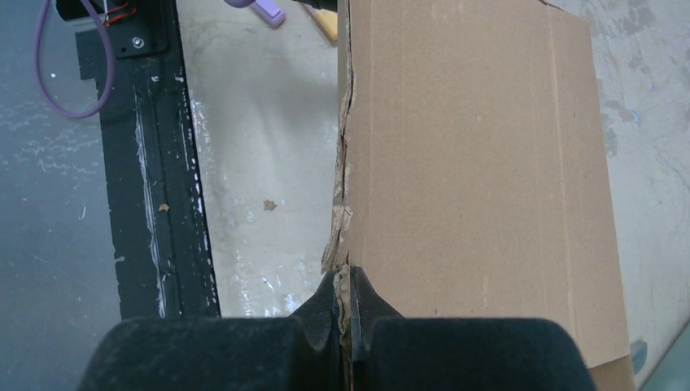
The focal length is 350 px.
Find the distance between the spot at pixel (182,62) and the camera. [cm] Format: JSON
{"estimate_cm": 46.0}
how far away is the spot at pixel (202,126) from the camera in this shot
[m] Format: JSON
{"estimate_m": 0.450}
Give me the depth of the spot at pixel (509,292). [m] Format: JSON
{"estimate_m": 0.193}
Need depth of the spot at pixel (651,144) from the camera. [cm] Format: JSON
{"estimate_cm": 44.8}
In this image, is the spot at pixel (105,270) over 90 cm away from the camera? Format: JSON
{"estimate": false}
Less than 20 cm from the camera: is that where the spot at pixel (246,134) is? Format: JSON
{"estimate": false}
